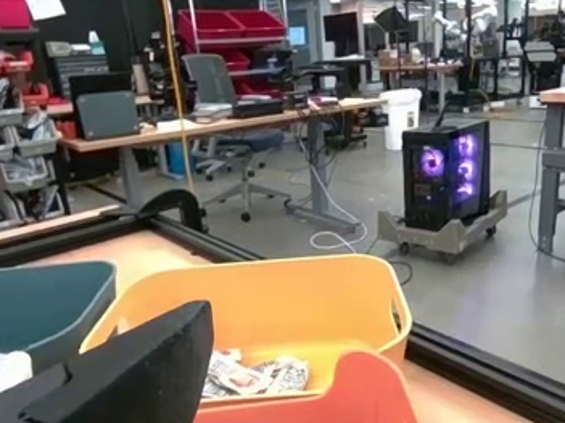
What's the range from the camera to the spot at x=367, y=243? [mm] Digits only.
2563

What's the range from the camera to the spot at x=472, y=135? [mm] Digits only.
2227

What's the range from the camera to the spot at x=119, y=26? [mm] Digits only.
3749

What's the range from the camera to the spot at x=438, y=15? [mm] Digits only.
4195

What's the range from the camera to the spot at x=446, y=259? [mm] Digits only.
2263

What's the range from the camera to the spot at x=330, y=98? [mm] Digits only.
3012

